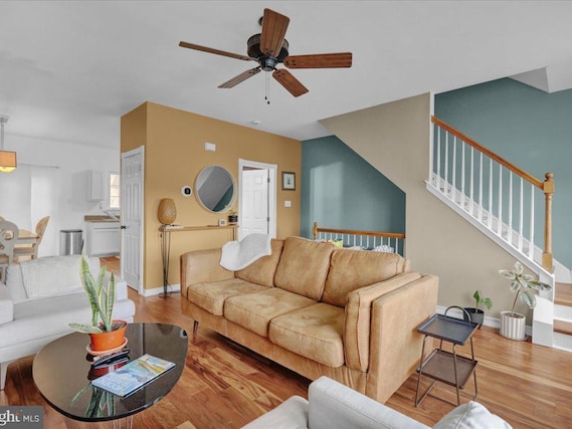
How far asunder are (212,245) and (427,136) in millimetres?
3423

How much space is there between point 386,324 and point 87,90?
4.10 meters

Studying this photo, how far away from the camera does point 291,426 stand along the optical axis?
3.27 feet

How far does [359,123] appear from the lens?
4225 mm

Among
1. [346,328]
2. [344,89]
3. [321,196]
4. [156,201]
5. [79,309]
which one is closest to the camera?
[346,328]

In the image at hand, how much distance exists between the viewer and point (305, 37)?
8.02ft

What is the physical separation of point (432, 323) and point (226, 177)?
3.73m

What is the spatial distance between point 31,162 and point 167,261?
438cm

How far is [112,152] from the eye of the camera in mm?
7348

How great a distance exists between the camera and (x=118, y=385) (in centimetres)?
128

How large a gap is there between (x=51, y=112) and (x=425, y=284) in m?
5.44

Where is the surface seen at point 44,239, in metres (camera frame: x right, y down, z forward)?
(-5.12, 0.53, 6.58)

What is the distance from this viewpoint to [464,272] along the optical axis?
326 cm

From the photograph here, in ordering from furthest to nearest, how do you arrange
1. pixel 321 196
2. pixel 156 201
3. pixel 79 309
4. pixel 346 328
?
pixel 321 196, pixel 156 201, pixel 79 309, pixel 346 328

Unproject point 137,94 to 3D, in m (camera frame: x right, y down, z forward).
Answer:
(-1.82, -1.47, 3.75)

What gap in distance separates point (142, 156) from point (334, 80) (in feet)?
8.81

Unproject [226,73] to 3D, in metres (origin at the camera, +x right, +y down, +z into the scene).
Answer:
(-0.60, -1.44, 3.11)

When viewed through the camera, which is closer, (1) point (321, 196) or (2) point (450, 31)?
(2) point (450, 31)

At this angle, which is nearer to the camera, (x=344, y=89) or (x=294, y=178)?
(x=344, y=89)

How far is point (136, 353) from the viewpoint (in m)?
1.57

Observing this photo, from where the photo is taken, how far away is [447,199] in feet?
11.0

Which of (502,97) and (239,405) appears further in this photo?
(502,97)

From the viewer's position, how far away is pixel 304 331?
6.14 ft
